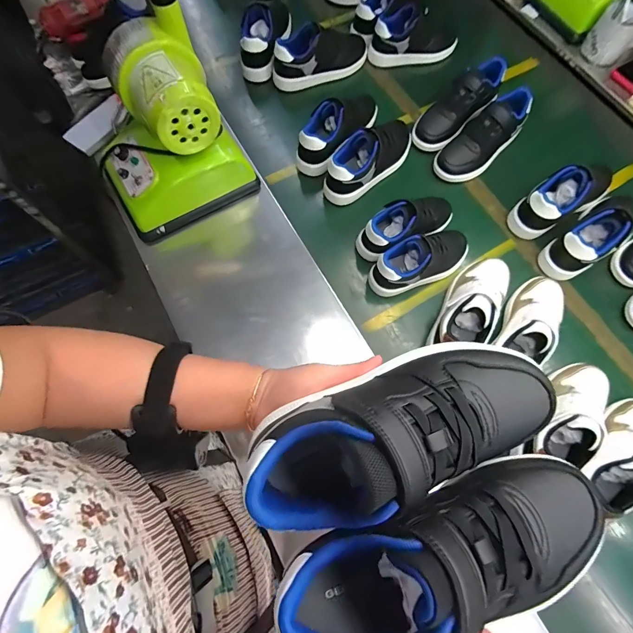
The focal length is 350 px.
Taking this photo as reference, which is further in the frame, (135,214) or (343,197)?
(343,197)

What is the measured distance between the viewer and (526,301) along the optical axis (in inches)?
22.76

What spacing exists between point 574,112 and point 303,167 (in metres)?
0.70

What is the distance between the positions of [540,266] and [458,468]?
570 millimetres

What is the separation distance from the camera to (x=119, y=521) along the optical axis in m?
0.18

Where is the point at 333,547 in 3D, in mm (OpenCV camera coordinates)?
(11, 141, 214)

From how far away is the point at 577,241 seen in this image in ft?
1.90

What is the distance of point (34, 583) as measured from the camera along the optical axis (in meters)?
0.14

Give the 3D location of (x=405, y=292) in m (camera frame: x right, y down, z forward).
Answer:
(0.161, -0.043, 0.635)

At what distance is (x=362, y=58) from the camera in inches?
31.29

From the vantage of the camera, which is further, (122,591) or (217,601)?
(217,601)

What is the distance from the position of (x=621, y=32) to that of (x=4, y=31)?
1762 mm

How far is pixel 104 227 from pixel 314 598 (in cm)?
135.5

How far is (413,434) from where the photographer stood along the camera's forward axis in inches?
8.10

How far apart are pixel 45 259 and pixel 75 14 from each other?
0.79 metres

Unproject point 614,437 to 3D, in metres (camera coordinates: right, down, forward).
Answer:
(0.433, 0.177, 0.511)

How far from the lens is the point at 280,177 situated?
2.344 ft

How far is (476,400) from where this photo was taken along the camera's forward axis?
231 mm

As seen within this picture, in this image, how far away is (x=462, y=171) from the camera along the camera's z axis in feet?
2.29

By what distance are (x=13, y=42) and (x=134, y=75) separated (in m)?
1.23

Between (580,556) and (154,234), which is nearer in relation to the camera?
(580,556)

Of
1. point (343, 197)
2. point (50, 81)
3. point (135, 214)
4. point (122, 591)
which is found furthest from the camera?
point (50, 81)

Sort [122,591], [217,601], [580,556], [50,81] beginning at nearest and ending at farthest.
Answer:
[122,591] → [580,556] → [217,601] → [50,81]
